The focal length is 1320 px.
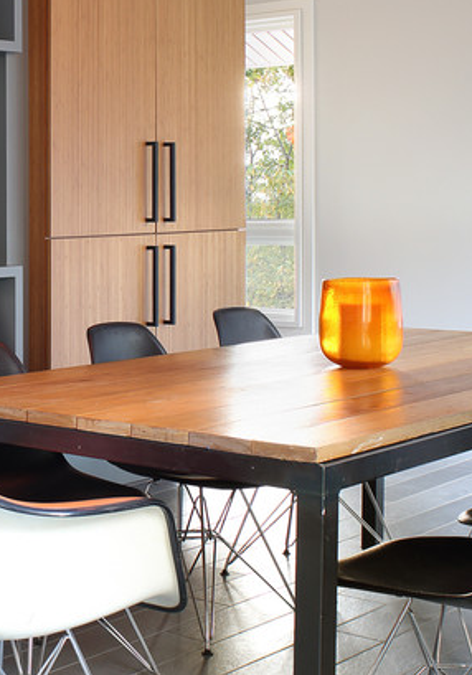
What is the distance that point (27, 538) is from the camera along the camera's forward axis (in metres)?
2.23

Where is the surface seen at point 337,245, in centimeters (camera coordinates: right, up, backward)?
(59, 54, -770)

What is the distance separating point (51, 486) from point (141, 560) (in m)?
0.96

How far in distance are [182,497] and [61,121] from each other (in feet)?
4.96

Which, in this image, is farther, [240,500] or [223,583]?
[240,500]

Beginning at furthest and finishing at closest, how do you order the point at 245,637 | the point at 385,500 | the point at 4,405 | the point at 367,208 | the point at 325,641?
the point at 367,208, the point at 385,500, the point at 245,637, the point at 4,405, the point at 325,641

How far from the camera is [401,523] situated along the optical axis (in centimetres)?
476

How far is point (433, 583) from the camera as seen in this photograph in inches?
102

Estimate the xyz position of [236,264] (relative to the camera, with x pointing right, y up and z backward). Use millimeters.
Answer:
(3, 303, -5466)

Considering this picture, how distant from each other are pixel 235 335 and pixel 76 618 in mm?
2128

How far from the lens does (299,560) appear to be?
91.2 inches

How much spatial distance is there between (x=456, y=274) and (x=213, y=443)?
4.95m

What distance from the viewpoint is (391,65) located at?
24.0 ft

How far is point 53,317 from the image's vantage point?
4.79 meters

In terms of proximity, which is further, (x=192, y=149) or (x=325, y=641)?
(x=192, y=149)

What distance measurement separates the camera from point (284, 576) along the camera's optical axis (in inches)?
163

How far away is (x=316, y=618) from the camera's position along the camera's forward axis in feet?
7.50

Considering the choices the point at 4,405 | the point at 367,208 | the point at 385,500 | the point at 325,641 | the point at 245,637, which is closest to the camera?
the point at 325,641

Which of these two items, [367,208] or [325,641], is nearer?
[325,641]

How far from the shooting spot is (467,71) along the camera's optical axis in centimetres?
698

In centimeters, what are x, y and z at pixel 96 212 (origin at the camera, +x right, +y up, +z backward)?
(-52, 47, -490)

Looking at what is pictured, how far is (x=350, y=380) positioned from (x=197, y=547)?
1678 mm

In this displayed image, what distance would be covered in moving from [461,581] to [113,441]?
28.7 inches
